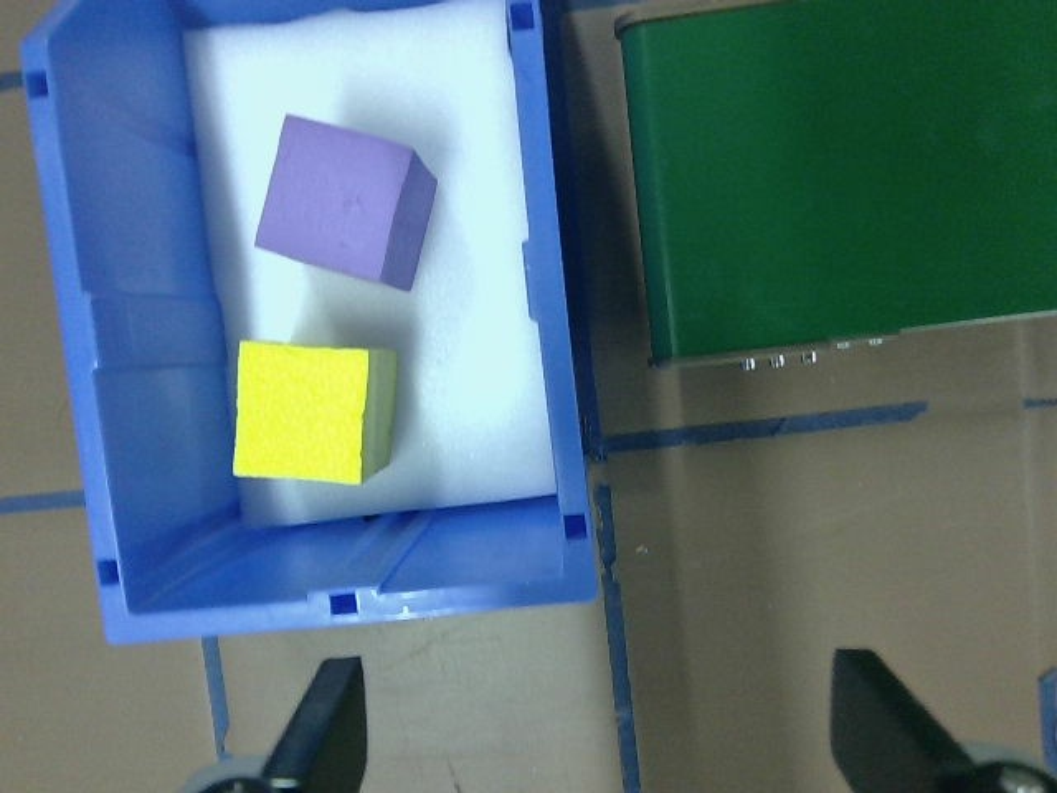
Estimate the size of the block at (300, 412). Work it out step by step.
Actual size: about 7.3 cm
Edge pixels: (237, 408), (391, 418)
Size in pixels = sqrt((391 - 237)^2 + (418 - 408)^2) = 154 px
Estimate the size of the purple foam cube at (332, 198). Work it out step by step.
Actual size: about 7.4 cm
Edge pixels: (270, 183), (426, 222)
Size in pixels = sqrt((426 - 270)^2 + (222 - 183)^2) = 161 px
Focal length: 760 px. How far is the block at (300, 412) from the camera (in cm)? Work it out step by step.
Depth = focal length * actual size / size in pixels = 760 * 7.3 / 154 = 36.0 cm
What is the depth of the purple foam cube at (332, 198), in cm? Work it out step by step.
Depth = focal length * actual size / size in pixels = 760 * 7.4 / 161 = 34.9 cm
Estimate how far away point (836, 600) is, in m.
0.398
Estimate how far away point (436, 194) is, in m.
0.387
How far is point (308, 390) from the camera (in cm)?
33.1
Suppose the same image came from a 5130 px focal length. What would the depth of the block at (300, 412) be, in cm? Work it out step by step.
Depth = focal length * actual size / size in pixels = 5130 * 7.3 / 154 = 243.2 cm
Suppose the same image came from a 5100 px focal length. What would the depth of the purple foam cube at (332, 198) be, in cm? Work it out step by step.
Depth = focal length * actual size / size in pixels = 5100 * 7.4 / 161 = 234.4 cm
